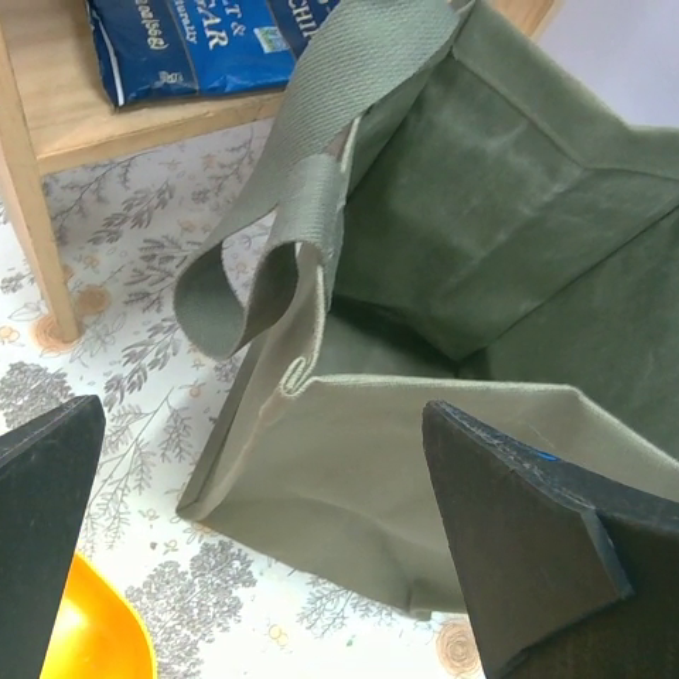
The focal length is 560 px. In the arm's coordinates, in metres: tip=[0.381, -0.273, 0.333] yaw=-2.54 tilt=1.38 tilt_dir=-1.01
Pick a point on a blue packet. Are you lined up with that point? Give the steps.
Blue packet: pixel (161, 48)
Going straight down, the gripper lands at: (187, 560)
Offset right in the picture ≈ -0.047 m
Offset up in the picture ≈ 0.235 m
Picture right, in the arm's axes = (cos(yaw), sin(yaw)) = (cos(-2.54), sin(-2.54)) = (-0.824, -0.566)
Picture up, in the arm's axes = (-sin(yaw), cos(yaw)) = (0.566, -0.824)
Move = offset right × picture right + offset up × picture up = -0.047 × (-0.824, -0.566) + 0.235 × (0.566, -0.824) = (0.172, -0.167) m
Target = tip + move = (0.381, -0.273) + (0.172, -0.167) = (0.553, -0.440) m
Length of the move = √(0.172² + (-0.167)²) = 0.240 m
Lined up (within 0.02 m)? 0.240 ≥ 0.02, so no
